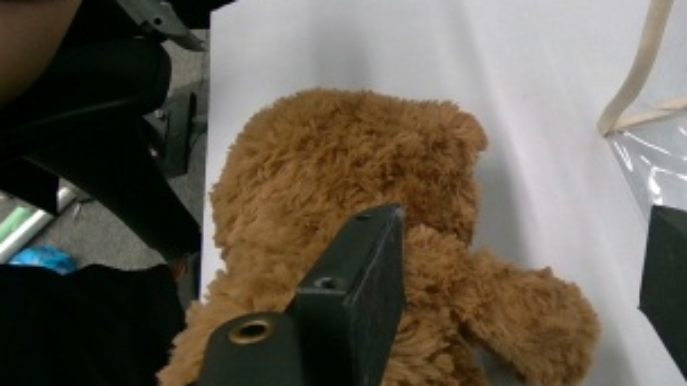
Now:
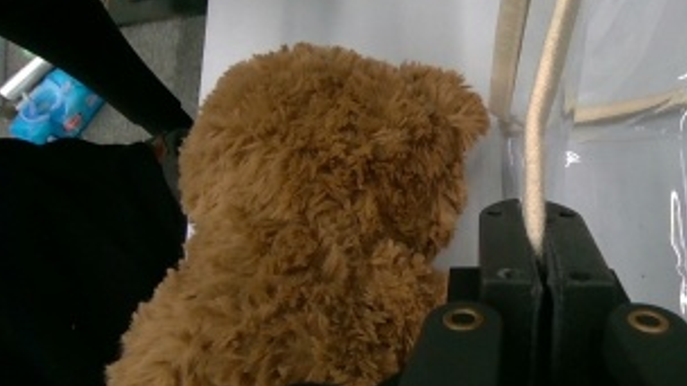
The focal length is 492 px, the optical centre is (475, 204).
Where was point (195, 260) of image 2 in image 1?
[242, 260]
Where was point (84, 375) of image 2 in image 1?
out of view
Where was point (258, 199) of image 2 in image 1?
[298, 198]
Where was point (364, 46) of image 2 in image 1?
hidden
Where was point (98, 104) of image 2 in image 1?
hidden
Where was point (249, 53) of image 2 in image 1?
hidden
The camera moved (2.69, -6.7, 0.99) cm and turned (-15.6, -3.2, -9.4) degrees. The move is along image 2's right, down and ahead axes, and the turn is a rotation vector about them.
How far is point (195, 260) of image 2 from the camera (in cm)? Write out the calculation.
In image 1: (242, 260)
Lens distortion: small
With the camera's turn undone = (242, 260) rotated by (15.6, 3.2, 9.4) degrees = (276, 89)
Disparity in y = 89 - 260 = -171 px
Pixels from centre = 89 - 204 = -115 px
Depth = (focal length × move down - pixels from centre × move ahead) / disparity = (492 × (-6.7) - (-115) × 0.99) / (-171) = (-3296.4 - (-113.85)) / (-171) = -3182.55 / (-171) = 18.6 cm
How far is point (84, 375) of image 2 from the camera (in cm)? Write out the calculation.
In image 1: out of view, so can't triangulate
Depth by eye ≈ 34.3 cm
